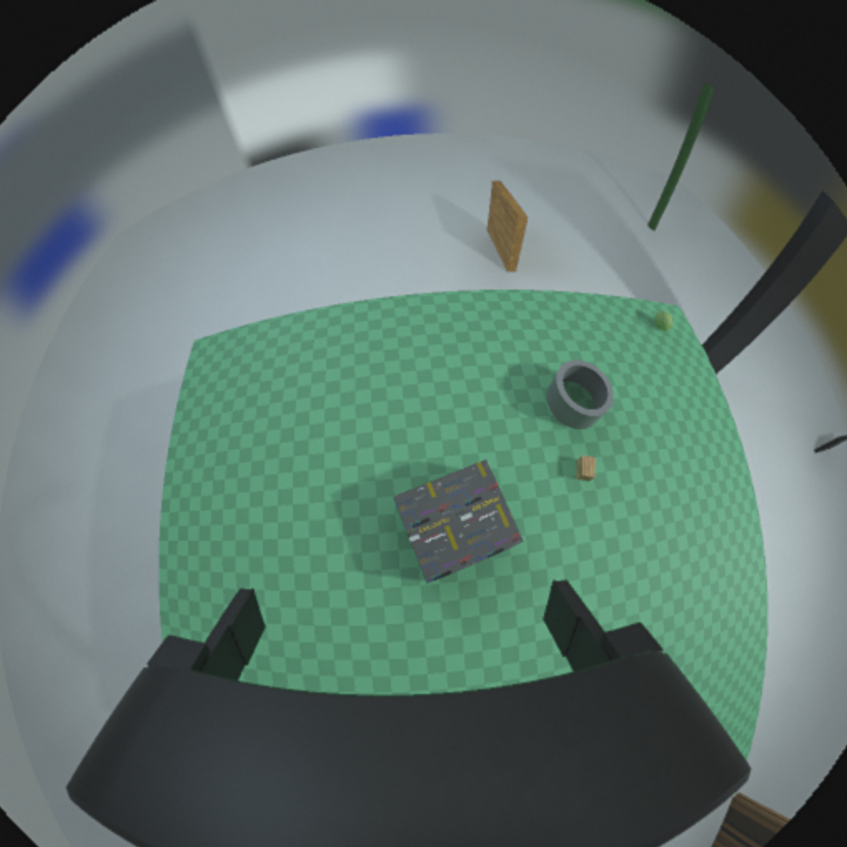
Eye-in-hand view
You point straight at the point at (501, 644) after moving 13.1 centimetres right and 24.4 centimetres down.
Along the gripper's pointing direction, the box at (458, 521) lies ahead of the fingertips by 24.7 centimetres.
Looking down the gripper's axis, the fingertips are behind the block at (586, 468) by 30.0 centimetres.
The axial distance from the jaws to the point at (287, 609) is 24.7 centimetres.
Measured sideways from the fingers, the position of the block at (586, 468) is 26.1 centimetres right.
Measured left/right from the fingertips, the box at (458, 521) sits 6.7 centimetres right.
